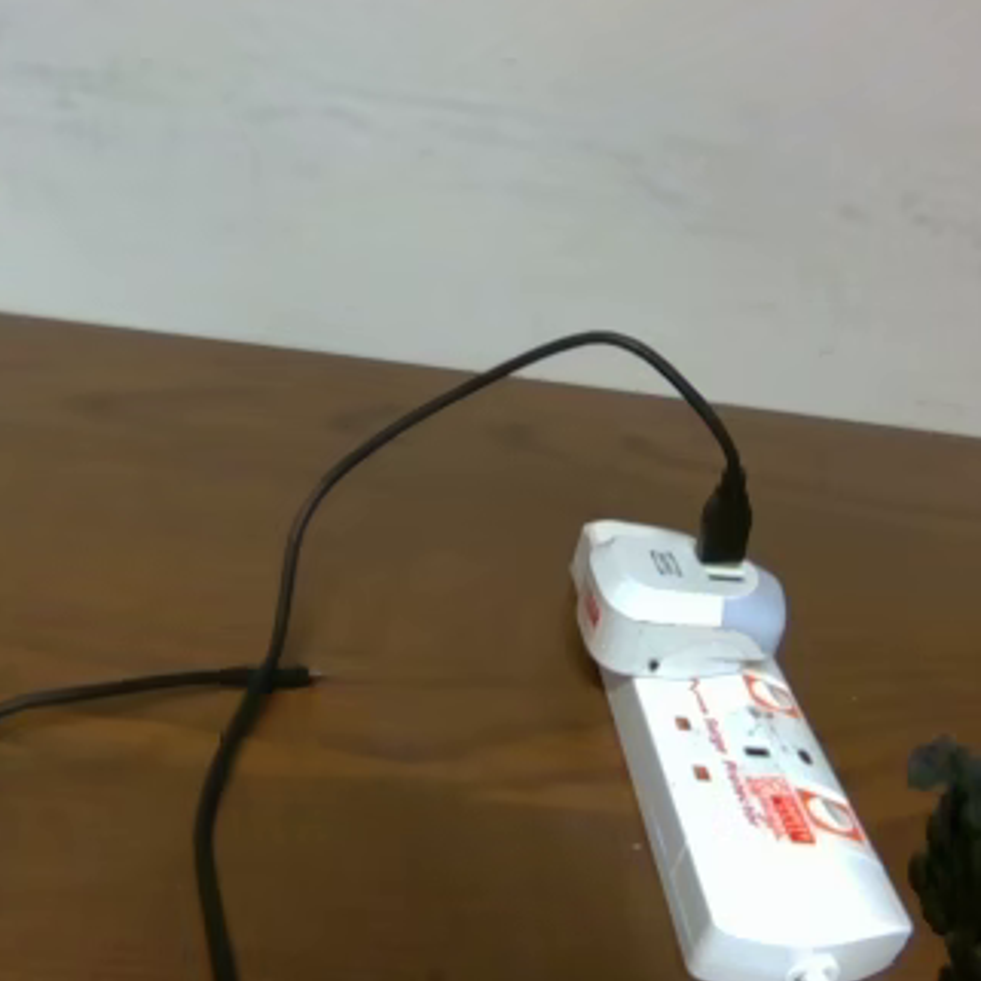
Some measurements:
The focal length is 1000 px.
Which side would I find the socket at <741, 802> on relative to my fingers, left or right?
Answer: right
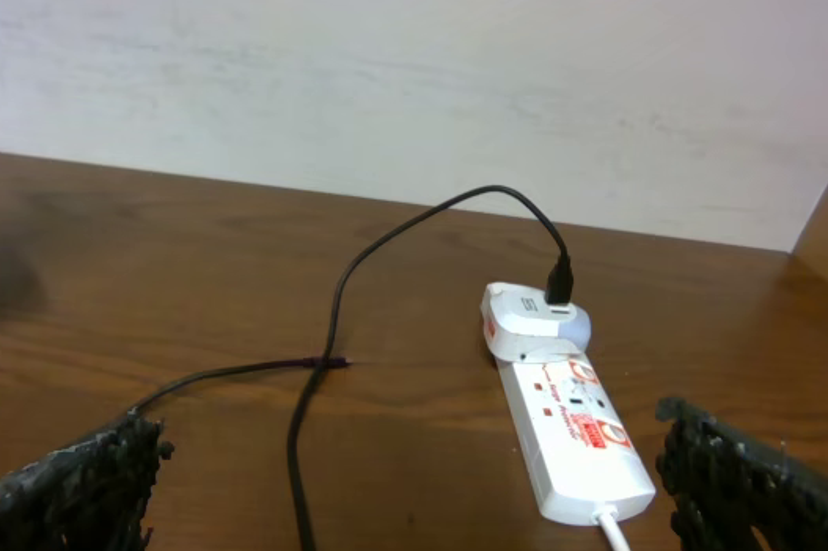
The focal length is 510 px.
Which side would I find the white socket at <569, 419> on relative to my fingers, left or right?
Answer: right
